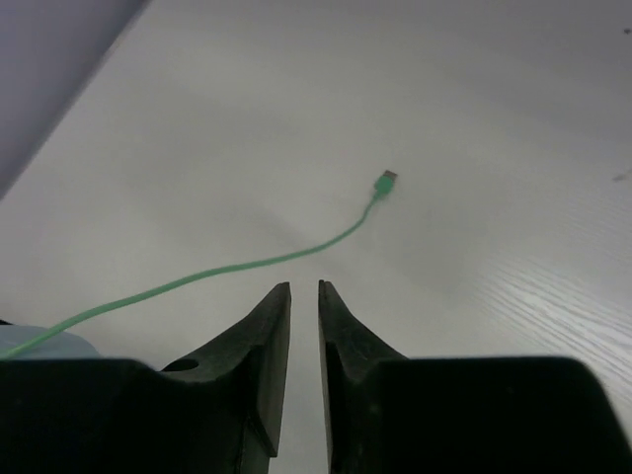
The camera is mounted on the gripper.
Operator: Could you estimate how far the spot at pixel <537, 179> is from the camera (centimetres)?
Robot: ~32.0 centimetres
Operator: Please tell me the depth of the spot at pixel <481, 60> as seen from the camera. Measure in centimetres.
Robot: ~36.9 centimetres
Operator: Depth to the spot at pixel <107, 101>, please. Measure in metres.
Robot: ~0.548 metres
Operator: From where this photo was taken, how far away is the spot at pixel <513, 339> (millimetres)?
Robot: ~293 millimetres
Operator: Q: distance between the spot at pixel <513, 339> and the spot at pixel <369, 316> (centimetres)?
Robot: ~11.2 centimetres
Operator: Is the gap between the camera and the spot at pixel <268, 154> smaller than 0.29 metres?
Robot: No
